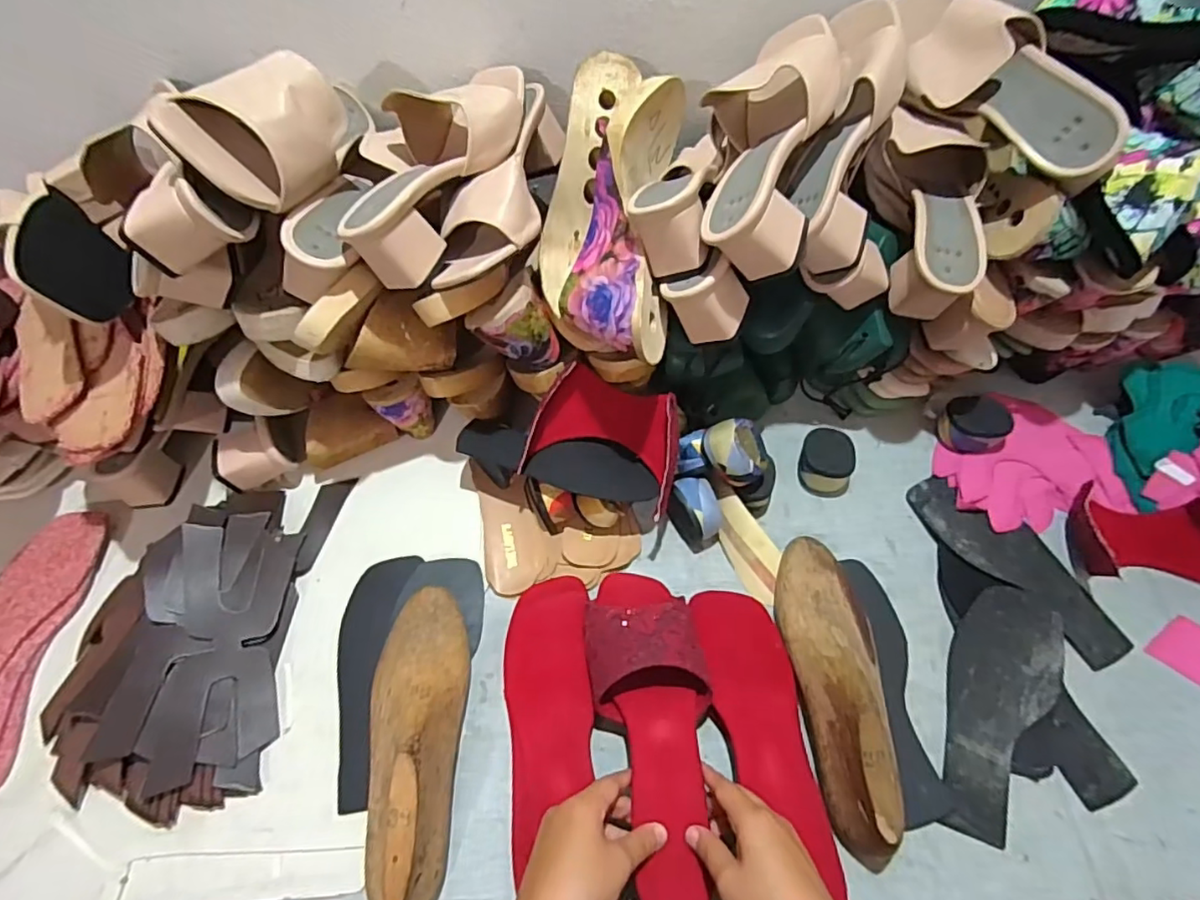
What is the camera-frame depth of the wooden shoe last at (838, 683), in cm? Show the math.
Edge pixels: (795, 538), (883, 868)
Actual size parallel to the image plane ≈ 27.2 cm
Size in pixels = sqrt((883 - 795)^2 + (868 - 538)^2) = 342 px
Focal length ≈ 590 px
Depth = focal length * actual size / size in pixels = 590 * 27.2 / 342 = 46.9 cm
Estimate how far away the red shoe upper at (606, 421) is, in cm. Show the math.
Edge pixels: (539, 407), (677, 463)
Actual size parallel to the image plane ≈ 13.8 cm
Size in pixels = sqrt((677 - 539)^2 + (463 - 407)^2) = 149 px
Depth = focal length * actual size / size in pixels = 590 * 13.8 / 149 = 54.6 cm
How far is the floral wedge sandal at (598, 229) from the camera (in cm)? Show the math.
Edge pixels: (620, 54), (595, 353)
Actual size parallel to the image plane ≈ 25.9 cm
Size in pixels = sqrt((620 - 595)^2 + (353 - 54)^2) = 300 px
Depth = focal length * actual size / size in pixels = 590 * 25.9 / 300 = 50.9 cm
